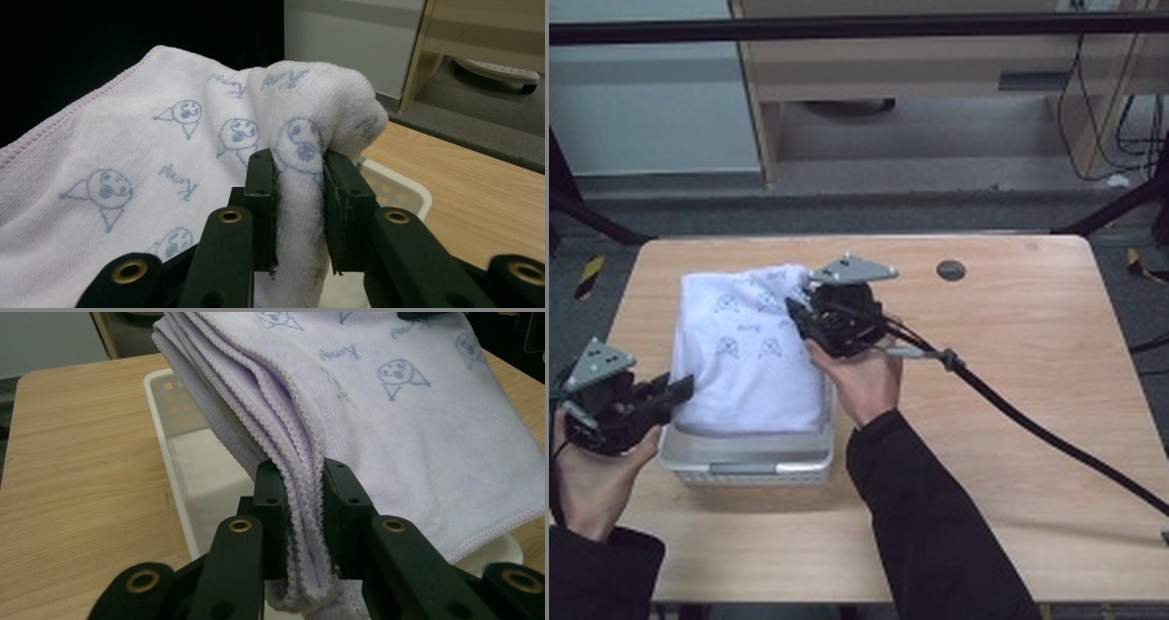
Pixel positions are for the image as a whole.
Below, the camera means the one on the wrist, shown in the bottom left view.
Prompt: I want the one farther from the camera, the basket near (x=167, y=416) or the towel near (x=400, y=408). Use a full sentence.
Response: From the camera's viewpoint, the farther of the basket near (x=167, y=416) and the towel near (x=400, y=408) is the basket.

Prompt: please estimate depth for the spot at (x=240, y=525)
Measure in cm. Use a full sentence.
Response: The camera is separated from the spot at (x=240, y=525) by 7.1 cm.

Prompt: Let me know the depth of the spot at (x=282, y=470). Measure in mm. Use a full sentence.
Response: Along the camera's viewing axis, the spot at (x=282, y=470) is 93 mm out.

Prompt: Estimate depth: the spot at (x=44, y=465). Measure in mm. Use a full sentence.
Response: The camera is separated from the spot at (x=44, y=465) by 302 mm.

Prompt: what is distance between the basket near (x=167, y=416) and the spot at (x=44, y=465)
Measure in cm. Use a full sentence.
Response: The real-world distance between the basket near (x=167, y=416) and the spot at (x=44, y=465) is approximately 14.2 cm.

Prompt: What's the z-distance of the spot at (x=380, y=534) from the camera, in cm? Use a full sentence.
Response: Looking through the camera, the spot at (x=380, y=534) is about 6.7 cm away.

